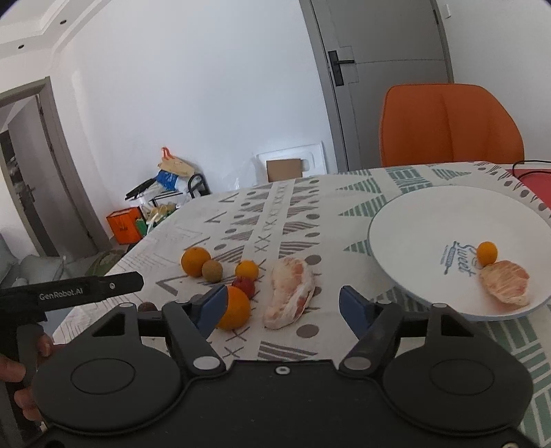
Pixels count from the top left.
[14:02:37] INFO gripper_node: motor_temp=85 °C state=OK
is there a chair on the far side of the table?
Yes, there's an orange-backed chair behind the table.

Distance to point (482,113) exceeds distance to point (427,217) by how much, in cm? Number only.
27

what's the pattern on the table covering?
Green leafy print with stripes on white

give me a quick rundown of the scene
A black gripper is over a table with a patterned covering, where several round fruits and a peeled segment are grouped near the middle. A white plate on the right holds a small orange fruit and another peeled piece. Behind the table are an orange chair, white walls and grey doors.

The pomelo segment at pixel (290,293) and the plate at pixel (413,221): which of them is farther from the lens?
plate

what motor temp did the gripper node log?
85 °C

